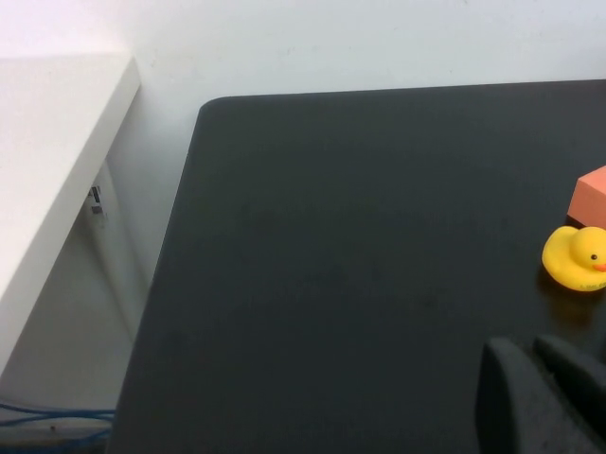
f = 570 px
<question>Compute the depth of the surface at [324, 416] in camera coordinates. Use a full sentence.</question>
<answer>Measured from the camera, the surface at [324, 416] is 356 millimeters away.</answer>
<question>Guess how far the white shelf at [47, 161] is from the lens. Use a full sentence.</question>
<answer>From the viewpoint of this photo, the white shelf at [47, 161] is 538 millimeters away.</answer>
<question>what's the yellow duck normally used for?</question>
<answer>It's a toy, usually for floating in the bath.</answer>
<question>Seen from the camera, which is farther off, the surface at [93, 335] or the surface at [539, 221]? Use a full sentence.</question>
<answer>Between the surface at [93, 335] and the surface at [539, 221], the more distant from the lens is the surface at [93, 335].</answer>
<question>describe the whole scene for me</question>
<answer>A dark, mostly empty tabletop stands against a white wall, with a yellow rubber duck and part of an orange block at its right edge. A white surface is on the left, with blue cables below it. Dark gripper fingers poke in at the bottom right.</answer>
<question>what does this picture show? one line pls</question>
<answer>A wrist-camera view of a mostly bare black table with a rubber duck and an orange block at the right edge, and a white surface off to the left.</answer>
